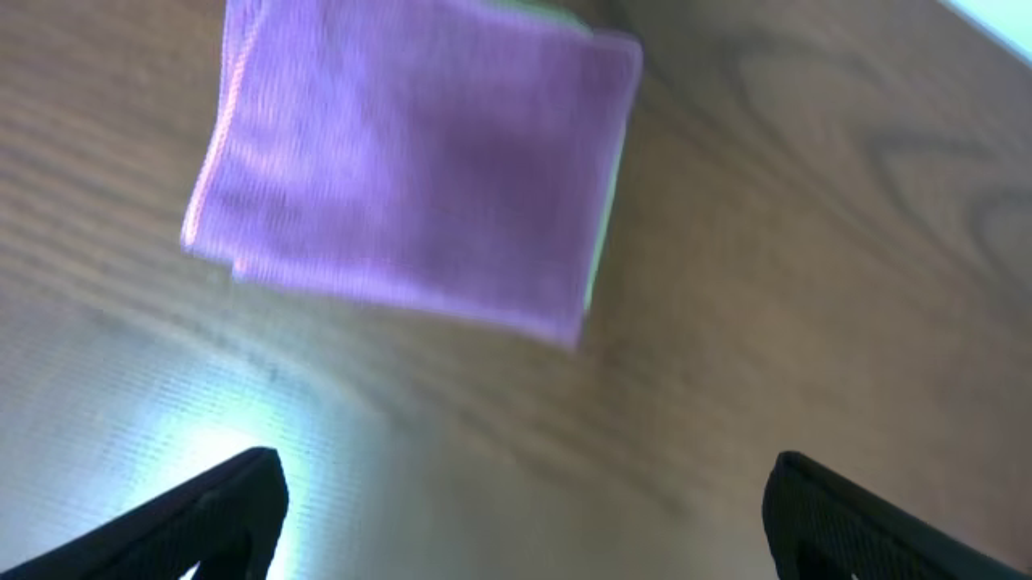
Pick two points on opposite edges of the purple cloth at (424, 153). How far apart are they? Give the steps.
Real span ≈ 15.1 cm
Opposite edges: (220, 112), (607, 190)
Span in pixels = √((607 - 220)² + (190 - 112)²) = 395 px
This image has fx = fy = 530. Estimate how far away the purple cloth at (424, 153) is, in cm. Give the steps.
Depth = focal length × real span / span in pixels = 530 × 15.1 / 395 = 20.3 cm
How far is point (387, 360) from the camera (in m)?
0.26
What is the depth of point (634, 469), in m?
0.29
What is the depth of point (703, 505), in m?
0.31
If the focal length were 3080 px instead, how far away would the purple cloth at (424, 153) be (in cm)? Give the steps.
Depth = focal length × real span / span in pixels = 3080 × 15.1 / 395 = 117.7 cm
